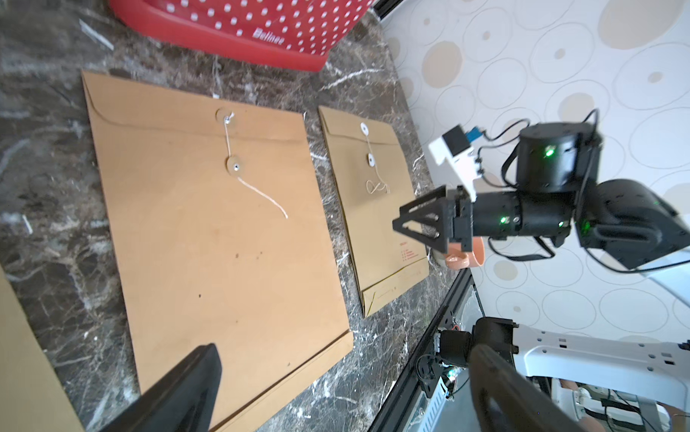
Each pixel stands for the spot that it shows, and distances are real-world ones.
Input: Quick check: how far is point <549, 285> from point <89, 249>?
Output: 888 mm.
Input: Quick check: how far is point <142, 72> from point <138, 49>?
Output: 23 mm.
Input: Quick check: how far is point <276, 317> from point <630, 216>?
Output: 380 mm.
